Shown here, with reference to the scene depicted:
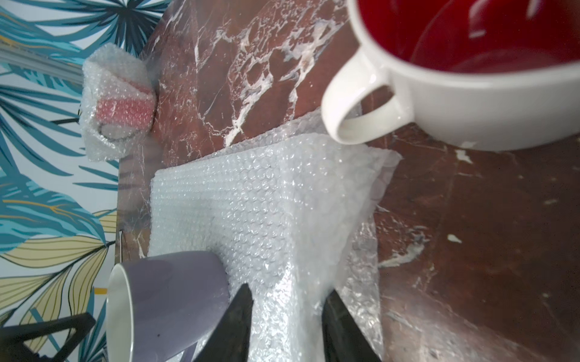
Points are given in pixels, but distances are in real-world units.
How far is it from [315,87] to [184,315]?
0.214 metres

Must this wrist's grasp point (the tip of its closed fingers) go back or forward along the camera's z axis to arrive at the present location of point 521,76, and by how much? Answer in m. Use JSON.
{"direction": "back", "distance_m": 0.057}

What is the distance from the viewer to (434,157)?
0.113 meters

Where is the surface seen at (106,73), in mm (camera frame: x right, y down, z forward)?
(-299, -164, 341)

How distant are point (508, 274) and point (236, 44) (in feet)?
0.958

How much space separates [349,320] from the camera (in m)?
0.072

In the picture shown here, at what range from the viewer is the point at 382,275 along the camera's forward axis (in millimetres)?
125

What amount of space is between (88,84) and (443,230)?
0.522 meters

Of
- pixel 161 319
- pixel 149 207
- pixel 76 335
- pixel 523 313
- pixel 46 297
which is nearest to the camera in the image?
pixel 523 313

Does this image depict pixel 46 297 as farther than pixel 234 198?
Yes

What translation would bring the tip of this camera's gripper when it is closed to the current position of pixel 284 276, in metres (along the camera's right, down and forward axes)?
(-0.001, 0.024, 0.070)

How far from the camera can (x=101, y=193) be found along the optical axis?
61.1 cm

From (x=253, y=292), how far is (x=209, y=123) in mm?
200

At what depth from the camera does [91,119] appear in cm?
34.6

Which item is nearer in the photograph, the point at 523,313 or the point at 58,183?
the point at 523,313

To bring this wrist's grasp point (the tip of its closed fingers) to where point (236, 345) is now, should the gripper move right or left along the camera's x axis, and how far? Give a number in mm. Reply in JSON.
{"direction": "left", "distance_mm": 17}

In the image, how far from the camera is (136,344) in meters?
0.147

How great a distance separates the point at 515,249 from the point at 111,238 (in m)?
0.830

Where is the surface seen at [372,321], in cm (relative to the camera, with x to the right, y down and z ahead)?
(5.5, 8.3, 12.7)

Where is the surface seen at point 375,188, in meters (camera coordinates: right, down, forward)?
(0.058, 0.006, 0.130)

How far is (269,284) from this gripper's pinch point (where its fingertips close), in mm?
87

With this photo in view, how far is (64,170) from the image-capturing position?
559mm

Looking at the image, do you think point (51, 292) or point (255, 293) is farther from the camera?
point (51, 292)

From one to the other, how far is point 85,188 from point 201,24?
583mm

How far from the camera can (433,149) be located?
0.113 metres

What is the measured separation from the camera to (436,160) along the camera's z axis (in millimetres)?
113

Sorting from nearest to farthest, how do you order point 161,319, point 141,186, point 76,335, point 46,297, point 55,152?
point 161,319 < point 76,335 < point 141,186 < point 46,297 < point 55,152
